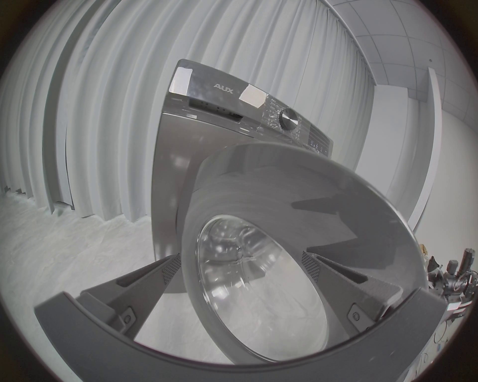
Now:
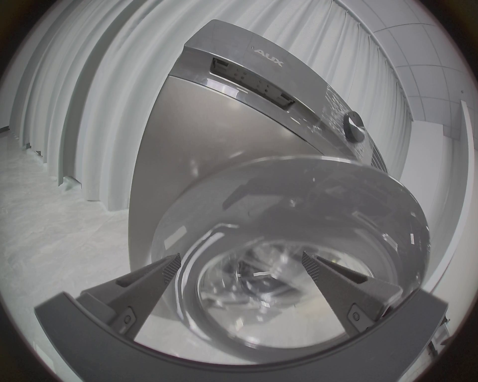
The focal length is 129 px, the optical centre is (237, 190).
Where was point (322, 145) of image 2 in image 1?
[265, 137]
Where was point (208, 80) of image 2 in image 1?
[187, 114]
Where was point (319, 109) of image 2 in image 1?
[259, 116]
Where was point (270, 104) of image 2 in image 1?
[227, 121]
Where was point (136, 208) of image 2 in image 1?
[155, 202]
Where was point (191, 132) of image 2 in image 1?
[183, 148]
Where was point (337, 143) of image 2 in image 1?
[276, 133]
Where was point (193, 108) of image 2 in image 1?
[181, 133]
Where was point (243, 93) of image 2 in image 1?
[209, 118]
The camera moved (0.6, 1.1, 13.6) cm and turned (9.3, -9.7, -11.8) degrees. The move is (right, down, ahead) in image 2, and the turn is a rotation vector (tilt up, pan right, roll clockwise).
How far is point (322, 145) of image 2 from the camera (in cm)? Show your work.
In image 1: (265, 137)
Lens distortion: too large to triangulate
Estimated depth: about 18.6 cm
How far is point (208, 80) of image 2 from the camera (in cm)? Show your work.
In image 1: (187, 114)
Lens distortion: too large to triangulate
Estimated depth: about 13.5 cm
